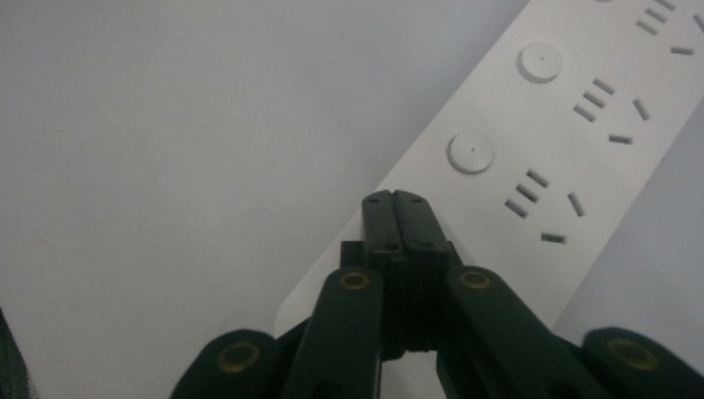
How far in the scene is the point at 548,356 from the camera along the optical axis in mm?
51

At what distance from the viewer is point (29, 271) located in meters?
0.139

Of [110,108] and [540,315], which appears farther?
[110,108]

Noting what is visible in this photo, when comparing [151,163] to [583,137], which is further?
[151,163]

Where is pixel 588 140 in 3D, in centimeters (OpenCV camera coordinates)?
(7.9, -2.0, 12.0)

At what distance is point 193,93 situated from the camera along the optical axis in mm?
157

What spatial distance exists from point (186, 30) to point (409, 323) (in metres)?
0.161

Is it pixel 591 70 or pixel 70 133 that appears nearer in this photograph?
pixel 591 70

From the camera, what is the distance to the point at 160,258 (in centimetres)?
14.1

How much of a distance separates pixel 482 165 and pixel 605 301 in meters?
0.079

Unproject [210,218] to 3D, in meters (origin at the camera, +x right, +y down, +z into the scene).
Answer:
(-0.057, 0.008, 0.144)

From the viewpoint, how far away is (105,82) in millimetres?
157

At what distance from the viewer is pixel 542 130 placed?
12.1 cm

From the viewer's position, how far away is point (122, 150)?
150 millimetres

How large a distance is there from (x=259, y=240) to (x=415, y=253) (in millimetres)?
85

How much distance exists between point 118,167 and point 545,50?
0.170m

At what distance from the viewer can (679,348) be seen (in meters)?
0.135

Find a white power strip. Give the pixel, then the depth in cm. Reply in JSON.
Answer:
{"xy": [581, 125], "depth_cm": 12.1}
